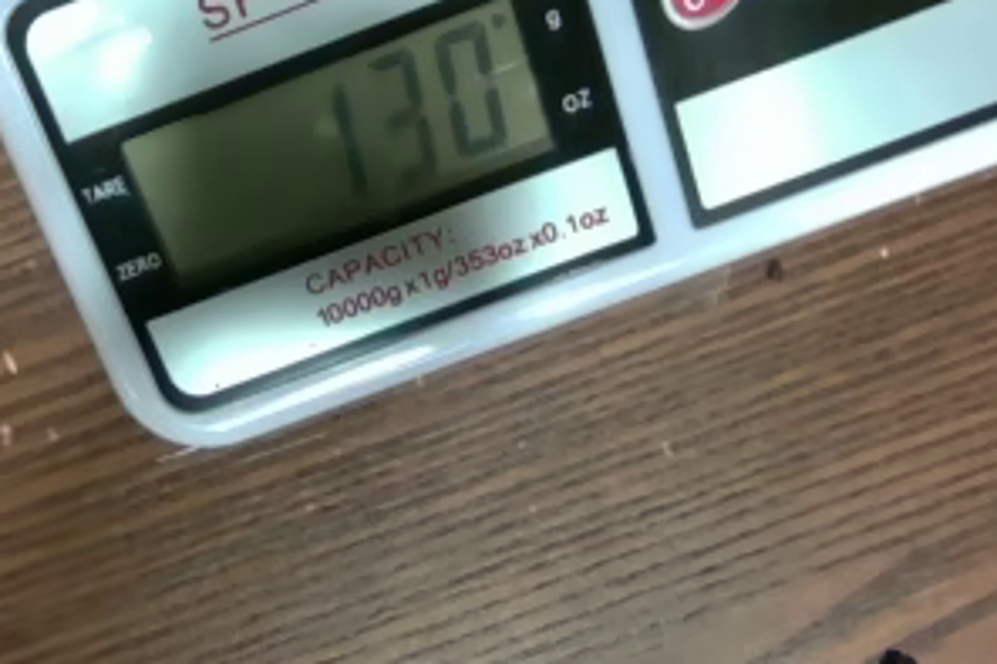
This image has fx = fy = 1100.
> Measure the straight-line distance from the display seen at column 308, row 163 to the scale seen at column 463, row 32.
I get 0.025m.
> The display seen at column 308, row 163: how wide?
roughly 0.020m
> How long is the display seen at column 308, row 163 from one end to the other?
About 0.051m, I think.
